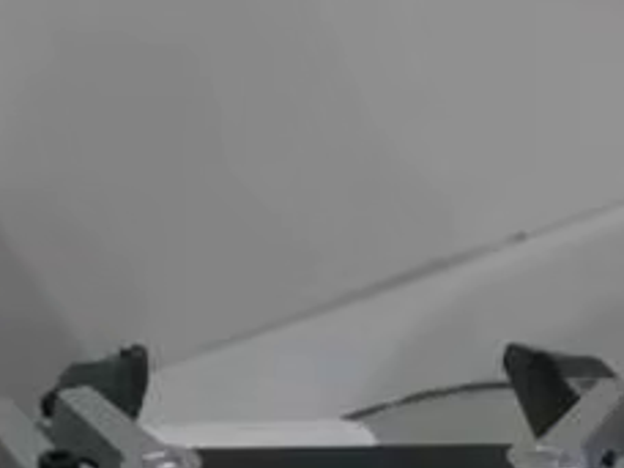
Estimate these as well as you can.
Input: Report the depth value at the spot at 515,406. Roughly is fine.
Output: 49 cm
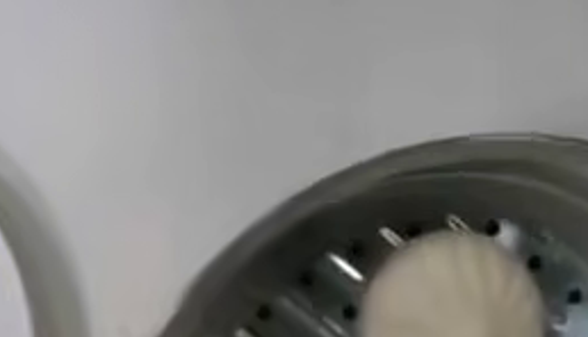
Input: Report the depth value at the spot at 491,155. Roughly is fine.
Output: 27 cm
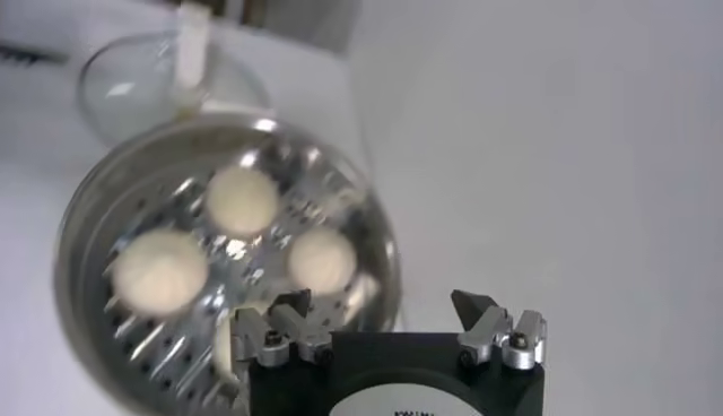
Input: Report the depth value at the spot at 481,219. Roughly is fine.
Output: 47 cm
